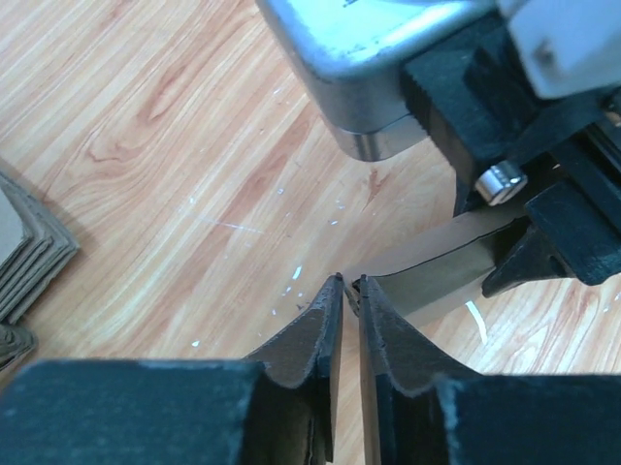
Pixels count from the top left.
Give an estimate of the distance between the spot at 484,363 and the spot at 385,340. Use cm.

Roughly 16.7 centimeters

What distance is the spot at 72,127 from the camera at, in cm?

Roughly 30.1 centimeters

Which of the spot at 53,195 or the spot at 385,340 is the shorter distance from the camera?

The spot at 385,340

Distance of the spot at 69,127 from the lens, in cm?

Roughly 30.2 centimeters

Camera distance of the spot at 484,363, in cm?

Roughly 22.5 centimeters

Camera distance of the spot at 79,172, in cm?

Roughly 29.0 centimeters

What's the distance to the spot at 65,120 from the camera position, in cm?

Roughly 30.3 centimeters

